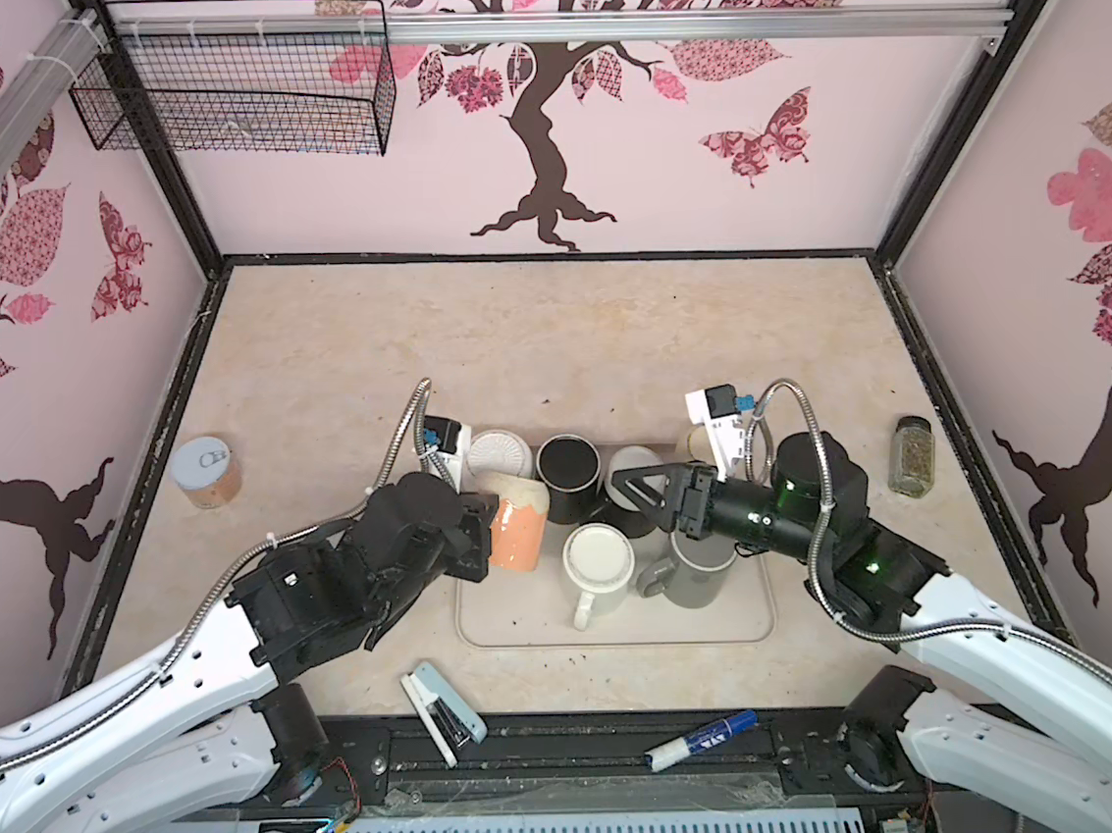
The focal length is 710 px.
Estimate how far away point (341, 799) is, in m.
0.73
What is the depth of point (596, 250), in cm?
125.1
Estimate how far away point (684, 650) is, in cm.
82.9
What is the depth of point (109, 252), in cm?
97.9
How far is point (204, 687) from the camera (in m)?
0.47
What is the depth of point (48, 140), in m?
0.85
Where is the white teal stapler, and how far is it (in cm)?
(451, 727), 76.0 cm
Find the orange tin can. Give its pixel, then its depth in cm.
(203, 468), 91.9 cm
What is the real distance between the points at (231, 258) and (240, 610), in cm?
89.2
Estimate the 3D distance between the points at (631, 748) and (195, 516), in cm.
60.5
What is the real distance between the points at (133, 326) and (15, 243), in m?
0.26
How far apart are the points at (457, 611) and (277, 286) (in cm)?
64.5
